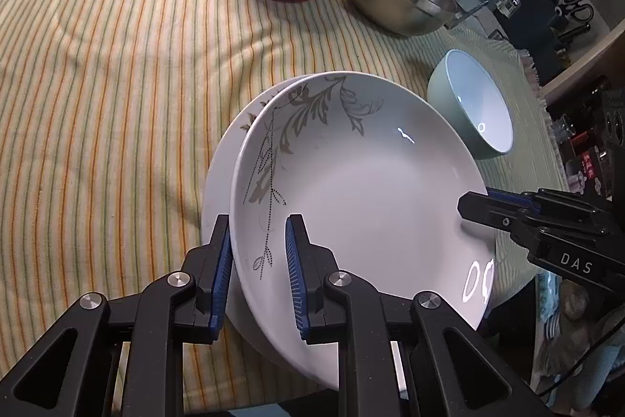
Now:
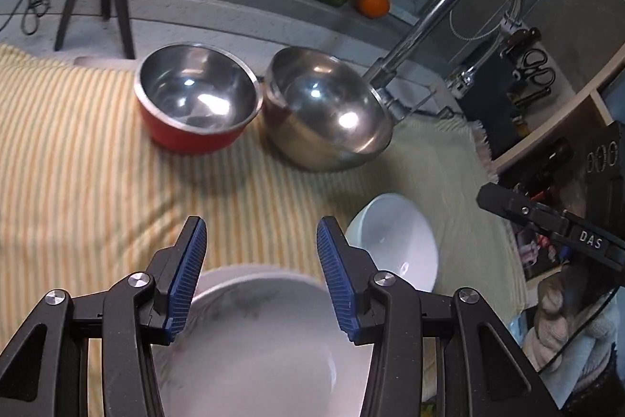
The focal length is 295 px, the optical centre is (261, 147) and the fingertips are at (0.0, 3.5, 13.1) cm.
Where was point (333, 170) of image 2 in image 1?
[409, 35]
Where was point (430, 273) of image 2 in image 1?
[507, 136]
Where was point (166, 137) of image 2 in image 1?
out of view
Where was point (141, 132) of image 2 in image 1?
out of view
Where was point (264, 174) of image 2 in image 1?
[350, 27]
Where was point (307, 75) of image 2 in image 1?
out of view
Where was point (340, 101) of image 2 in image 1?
out of view
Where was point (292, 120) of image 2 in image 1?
out of view
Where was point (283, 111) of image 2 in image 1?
out of view
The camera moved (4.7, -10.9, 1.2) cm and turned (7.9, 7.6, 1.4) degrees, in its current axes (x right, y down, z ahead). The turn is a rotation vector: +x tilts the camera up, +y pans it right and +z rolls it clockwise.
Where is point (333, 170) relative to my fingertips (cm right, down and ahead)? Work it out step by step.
Match in image 1: (409, 35)
Lens distortion: too large to triangulate
Depth ≈ 28.0 cm
Right of the camera ≈ 7.0 cm
Down from the camera ≈ 2.3 cm
Offset = (right, down, depth) − fingertips = (7.0, 2.3, 28.0) − (0.0, 3.5, 13.1) = (7.0, -1.2, 14.9) cm
Would the fingertips close on that exact spot? no
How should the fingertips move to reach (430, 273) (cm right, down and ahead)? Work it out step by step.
Match in image 1: (507, 136)
Lens distortion: too large to triangulate
Depth ≈ 23.2 cm
Right of the camera ≈ 16.4 cm
Down from the camera ≈ 12.3 cm
Offset = (right, down, depth) − fingertips = (16.4, 12.3, 23.2) − (0.0, 3.5, 13.1) = (16.4, 8.8, 10.1) cm
Would the fingertips close on that exact spot? no
